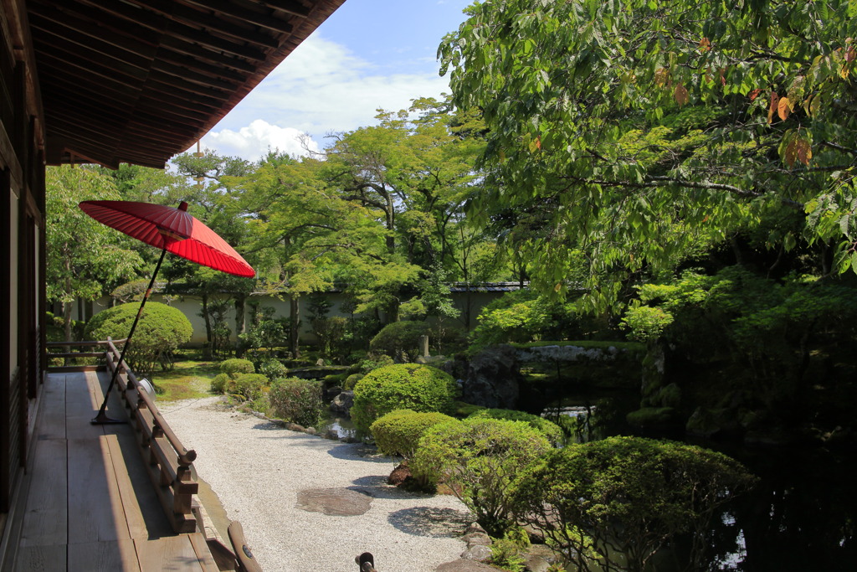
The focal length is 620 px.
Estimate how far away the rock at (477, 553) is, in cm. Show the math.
Edges: (463, 552), (490, 556)
True span ≈ 27.4 cm
Span in pixels = √((490 - 463)² + (556 - 552)²) = 27 px
Depth = focal length · true span / span in pixels = 620 · 27.4 / 27 = 629.2 cm
